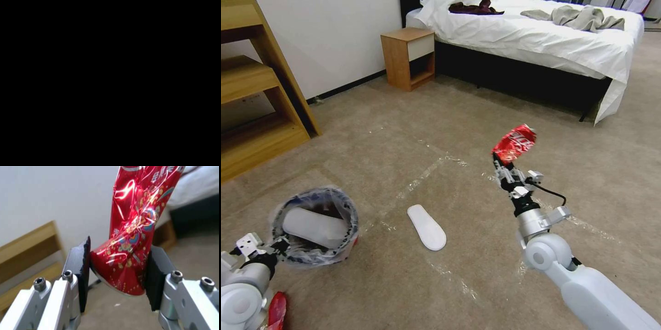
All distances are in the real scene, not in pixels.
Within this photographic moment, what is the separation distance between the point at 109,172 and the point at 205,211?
1.291 meters

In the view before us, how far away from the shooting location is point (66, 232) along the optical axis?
176.2 centimetres

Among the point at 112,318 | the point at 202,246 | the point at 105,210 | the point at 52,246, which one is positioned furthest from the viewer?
the point at 105,210

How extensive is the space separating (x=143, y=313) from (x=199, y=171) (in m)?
1.168

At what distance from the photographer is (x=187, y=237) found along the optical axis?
1.629 meters

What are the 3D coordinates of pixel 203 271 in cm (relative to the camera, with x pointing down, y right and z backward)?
(12.5, 67.4, -100.4)

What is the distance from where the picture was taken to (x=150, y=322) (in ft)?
2.778

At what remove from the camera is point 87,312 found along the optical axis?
133.3 centimetres

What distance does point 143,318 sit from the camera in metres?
0.907

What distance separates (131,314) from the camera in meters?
0.992

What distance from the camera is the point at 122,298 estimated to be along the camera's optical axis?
4.030ft

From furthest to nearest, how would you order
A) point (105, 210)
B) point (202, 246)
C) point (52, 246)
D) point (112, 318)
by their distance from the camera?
point (105, 210), point (52, 246), point (202, 246), point (112, 318)

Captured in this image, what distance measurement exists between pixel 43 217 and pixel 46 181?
354 mm

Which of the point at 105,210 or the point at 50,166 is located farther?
the point at 105,210

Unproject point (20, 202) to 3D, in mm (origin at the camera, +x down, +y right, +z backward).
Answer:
(-403, -1062, -1552)

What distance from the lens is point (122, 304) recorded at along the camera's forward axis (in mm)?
1162

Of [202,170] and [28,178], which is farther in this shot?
[28,178]

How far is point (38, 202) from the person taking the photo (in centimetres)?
163.1

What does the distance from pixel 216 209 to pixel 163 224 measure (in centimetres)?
56.3

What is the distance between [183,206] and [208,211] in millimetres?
244

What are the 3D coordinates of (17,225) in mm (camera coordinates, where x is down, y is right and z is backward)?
(-202, -1088, -1535)

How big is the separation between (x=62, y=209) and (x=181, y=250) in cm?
145.1

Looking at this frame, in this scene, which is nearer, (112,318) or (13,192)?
(112,318)
